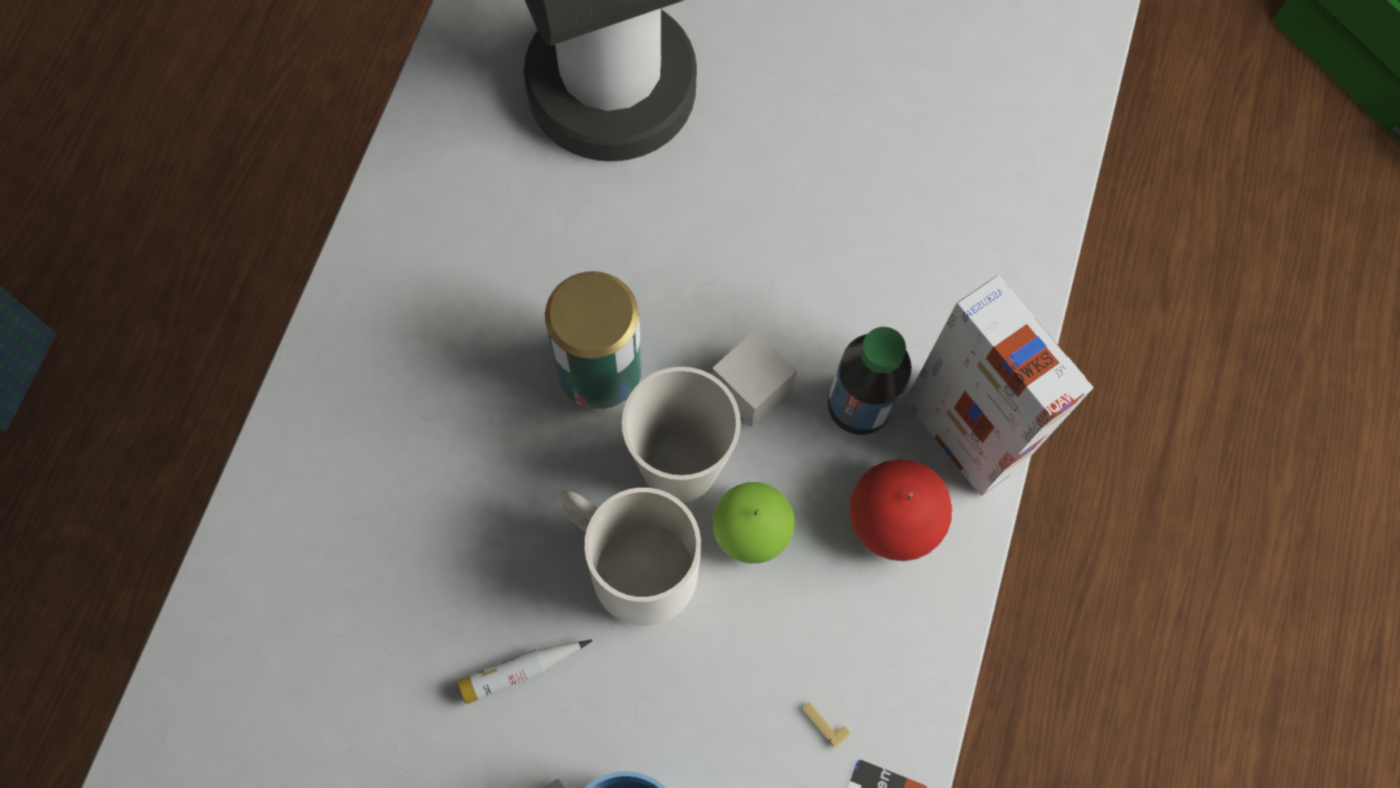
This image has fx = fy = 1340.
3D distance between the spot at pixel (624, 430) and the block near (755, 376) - 13.2 centimetres
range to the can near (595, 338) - 92.9 centimetres
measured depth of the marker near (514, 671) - 95.6 centimetres
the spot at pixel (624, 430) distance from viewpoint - 91.9 centimetres
